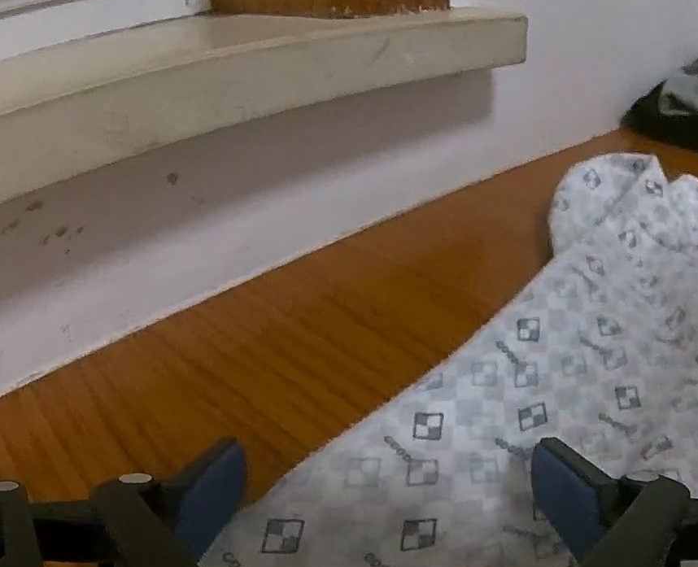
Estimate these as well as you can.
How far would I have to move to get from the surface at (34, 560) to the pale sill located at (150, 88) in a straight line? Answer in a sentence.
The segment joining the surface at (34, 560) and the pale sill located at (150, 88) has a length of 14.8 centimeters.
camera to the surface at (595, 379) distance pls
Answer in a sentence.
The photo places the surface at (595, 379) at a depth of 19.3 centimeters.
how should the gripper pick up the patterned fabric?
pinch a raised fold or loose edge gently and lift slowly so it doesn't snag or drag.
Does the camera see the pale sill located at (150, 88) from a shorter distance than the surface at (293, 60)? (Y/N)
Y
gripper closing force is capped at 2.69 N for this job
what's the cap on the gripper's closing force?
2.69 N
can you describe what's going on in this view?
a light cloth with a small checkered-square print is spread over a brown wood-grain surface, with two dark gripper fingers at the bottom of the view. behind it is a pale wall with some dark marks and a light ledge sticking out above. a dark and grey bundle sits at the far right edge.
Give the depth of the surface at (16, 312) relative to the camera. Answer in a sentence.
From where the picture was taken, the surface at (16, 312) is about 21.0 centimeters away.
